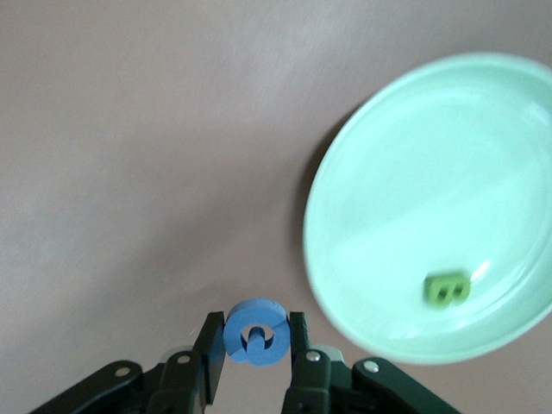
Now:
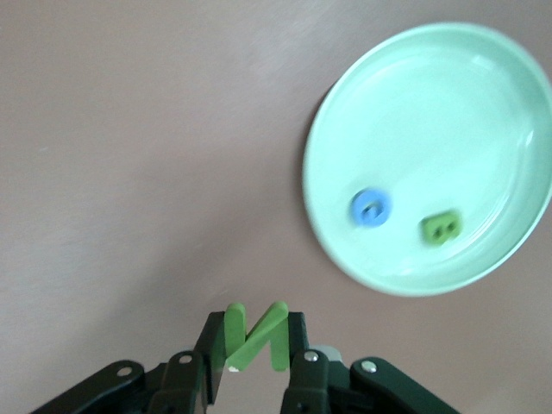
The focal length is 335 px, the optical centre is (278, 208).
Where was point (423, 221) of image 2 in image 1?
[428, 278]
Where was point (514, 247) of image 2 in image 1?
[531, 322]
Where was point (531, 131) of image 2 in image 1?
out of view
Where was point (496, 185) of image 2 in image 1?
[518, 245]
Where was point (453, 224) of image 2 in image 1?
[461, 287]
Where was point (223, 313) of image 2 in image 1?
on the gripper
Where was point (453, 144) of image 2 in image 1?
[475, 194]
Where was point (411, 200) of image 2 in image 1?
[418, 252]
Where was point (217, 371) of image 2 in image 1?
on the gripper
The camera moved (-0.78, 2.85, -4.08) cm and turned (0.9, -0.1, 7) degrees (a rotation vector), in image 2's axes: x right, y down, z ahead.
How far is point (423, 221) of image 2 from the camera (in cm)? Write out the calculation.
Same point in image 1: (428, 278)
Lens distortion: small
With the camera's turn undone = (428, 278) rotated by (-0.9, 0.1, -7) degrees = (437, 265)
Parallax in y = 265 − 221 = 44 px
Pixels from centre = 265 − 208 = 57 px
Depth = (focal length × move down − pixels from centre × move ahead) / parallax = (335 × 2.85 − 57 × (-4.08)) / 44 = (954.75 − (-232.56)) / 44 = 1187.31 / 44 = 27.0 cm
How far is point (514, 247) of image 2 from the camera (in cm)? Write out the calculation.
Same point in image 1: (531, 322)
Lens distortion: small
With the camera's turn undone = (531, 322) rotated by (-0.9, 0.1, -7) degrees = (546, 296)
Parallax in y = 296 − 247 = 49 px
Pixels from centre = 296 − 208 = 88 px
Depth = (focal length × move down − pixels from centre × move ahead) / parallax = (335 × 2.85 − 88 × (-4.08)) / 49 = (954.75 − (-359.04)) / 49 = 1313.79 / 49 = 26.8 cm
